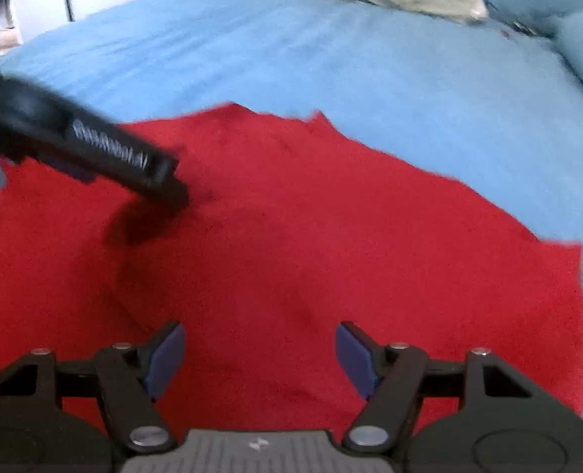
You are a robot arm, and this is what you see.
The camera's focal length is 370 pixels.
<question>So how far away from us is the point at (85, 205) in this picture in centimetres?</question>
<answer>24.6</answer>
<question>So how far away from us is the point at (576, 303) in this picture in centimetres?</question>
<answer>19.4</answer>
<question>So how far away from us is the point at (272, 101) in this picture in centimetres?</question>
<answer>39.0</answer>
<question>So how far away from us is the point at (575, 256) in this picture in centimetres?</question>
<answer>22.5</answer>
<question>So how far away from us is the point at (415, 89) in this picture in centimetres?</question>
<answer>45.6</answer>
